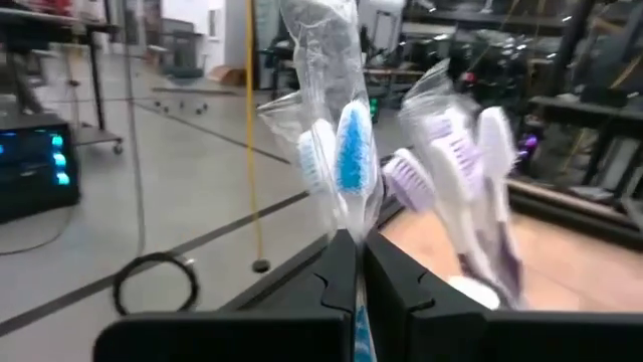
Prompt: Estimate the camera's range to pixel (119,309). Use m. A rough figure will do.
Response: 1.2 m

Prompt: Would you say pixel (425,219) sits under 0.2 m away from the camera?
Response: no

Prompt: Of the wrapped blue toothbrush at (346,165) and pixel (23,280), which is a longer way from the camera?
Response: pixel (23,280)

Prompt: Tell me the distance from the viewpoint to pixel (139,202). Use m. A rough figure will do.
Response: 1.8 m

Prompt: At what distance from the camera does pixel (108,184) appear in m? A rough figure will do.
Response: 2.0 m

Prompt: distance from camera to pixel (47,146) in m? A rough figure will do.
Response: 1.7 m

Prompt: what is distance of pixel (350,59) to the camera
Use m. A rough figure will do.
Response: 0.1 m

Prompt: Roughly how far is pixel (425,219) from the wrapped blue toothbrush at (346,165) in the actual scene in m? A rough figure will do.
Response: 0.3 m

